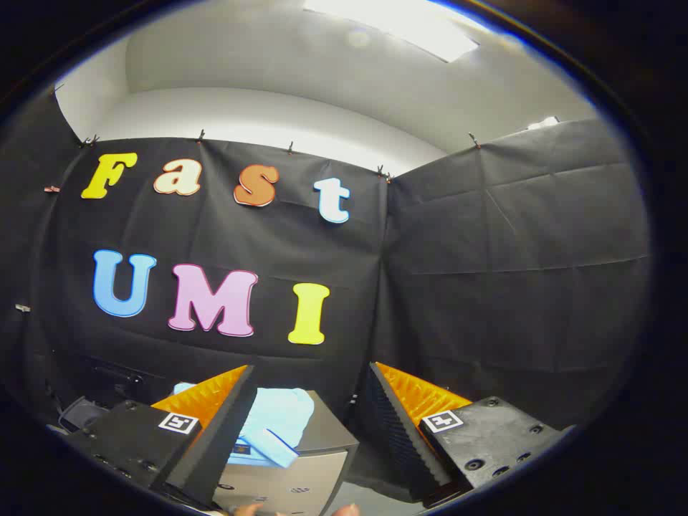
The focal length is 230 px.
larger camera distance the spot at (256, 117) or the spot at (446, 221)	The spot at (256, 117).
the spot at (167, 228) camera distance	78.6 centimeters.
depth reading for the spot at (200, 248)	84.2 centimeters.
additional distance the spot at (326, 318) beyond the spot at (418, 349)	18.5 centimeters.
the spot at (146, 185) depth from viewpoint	76.0 centimeters.
